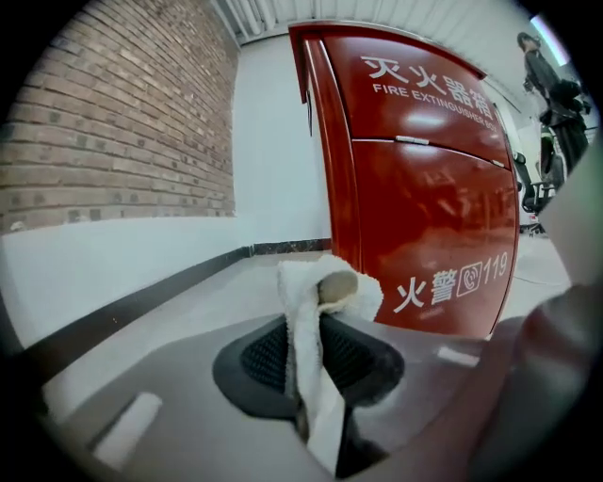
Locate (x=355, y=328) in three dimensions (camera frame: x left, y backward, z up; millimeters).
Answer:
(-32, -75, -51)

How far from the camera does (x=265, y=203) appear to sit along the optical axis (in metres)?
1.10

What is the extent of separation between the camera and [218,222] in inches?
34.55

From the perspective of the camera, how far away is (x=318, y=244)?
109.2 centimetres

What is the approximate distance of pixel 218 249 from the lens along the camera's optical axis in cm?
81.1

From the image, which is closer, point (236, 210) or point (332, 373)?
point (332, 373)

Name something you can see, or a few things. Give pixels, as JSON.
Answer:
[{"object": "white fluffy cloth", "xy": [316, 320]}]

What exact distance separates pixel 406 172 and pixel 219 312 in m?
0.53

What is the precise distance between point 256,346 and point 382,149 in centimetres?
16.6

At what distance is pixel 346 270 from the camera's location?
0.09 meters

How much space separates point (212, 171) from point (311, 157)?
29.03 inches

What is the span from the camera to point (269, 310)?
1.289 feet

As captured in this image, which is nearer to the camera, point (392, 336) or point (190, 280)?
point (392, 336)

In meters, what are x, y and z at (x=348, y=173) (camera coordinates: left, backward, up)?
(-0.036, -0.104, 0.056)

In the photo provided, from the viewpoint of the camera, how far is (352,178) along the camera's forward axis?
104 millimetres

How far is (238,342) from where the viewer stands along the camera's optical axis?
2.42 inches

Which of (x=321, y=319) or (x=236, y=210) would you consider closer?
(x=321, y=319)

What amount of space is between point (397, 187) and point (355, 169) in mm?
38
